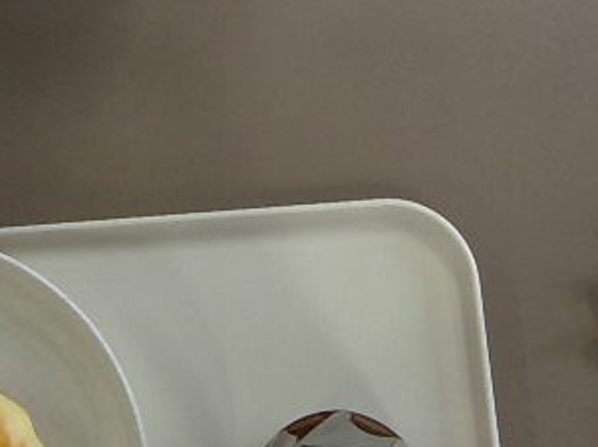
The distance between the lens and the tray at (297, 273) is 37.4 centimeters.
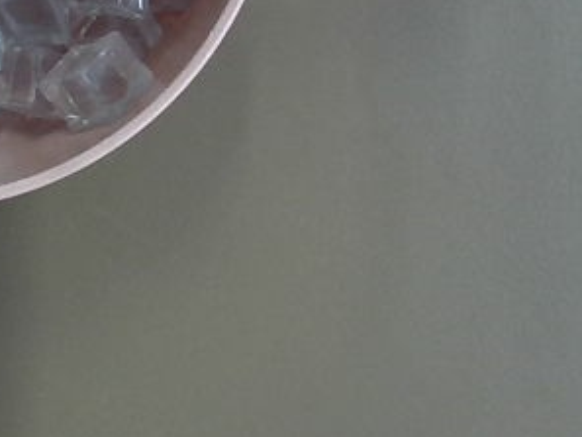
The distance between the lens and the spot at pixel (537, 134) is 35.8 centimeters.
